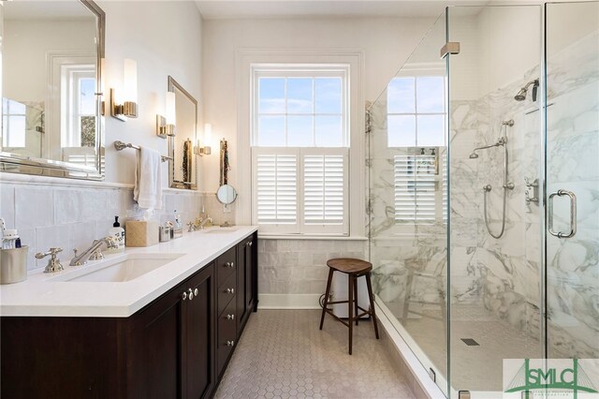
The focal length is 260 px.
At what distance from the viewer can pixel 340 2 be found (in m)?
2.56

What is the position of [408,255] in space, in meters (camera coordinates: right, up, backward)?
(0.87, -0.44, -2.08)

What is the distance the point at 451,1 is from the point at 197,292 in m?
3.35

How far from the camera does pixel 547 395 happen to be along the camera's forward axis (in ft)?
4.56

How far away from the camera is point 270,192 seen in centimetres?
275

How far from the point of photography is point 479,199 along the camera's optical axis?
1956 mm

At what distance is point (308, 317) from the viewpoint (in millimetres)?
2510

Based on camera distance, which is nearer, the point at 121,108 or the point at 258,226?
the point at 121,108

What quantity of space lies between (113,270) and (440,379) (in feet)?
5.70

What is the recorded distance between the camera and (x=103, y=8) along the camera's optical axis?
1.39m

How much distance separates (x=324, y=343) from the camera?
2.04m

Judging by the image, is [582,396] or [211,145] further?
[211,145]

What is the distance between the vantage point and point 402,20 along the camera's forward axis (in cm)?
275

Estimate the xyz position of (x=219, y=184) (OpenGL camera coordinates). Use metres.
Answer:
(-0.84, 0.15, -2.76)

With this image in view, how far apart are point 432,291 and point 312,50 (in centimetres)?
252

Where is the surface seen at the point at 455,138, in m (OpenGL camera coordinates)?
(0.98, 0.39, -1.65)

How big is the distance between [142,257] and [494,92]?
264cm

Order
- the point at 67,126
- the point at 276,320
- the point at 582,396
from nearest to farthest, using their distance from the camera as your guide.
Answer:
1. the point at 67,126
2. the point at 582,396
3. the point at 276,320

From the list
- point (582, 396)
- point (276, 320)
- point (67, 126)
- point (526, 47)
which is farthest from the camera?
point (276, 320)

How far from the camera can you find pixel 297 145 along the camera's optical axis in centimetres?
281

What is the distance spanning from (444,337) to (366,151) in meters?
1.80

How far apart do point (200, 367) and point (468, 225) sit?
6.38 ft

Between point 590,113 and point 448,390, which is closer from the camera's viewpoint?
point 448,390
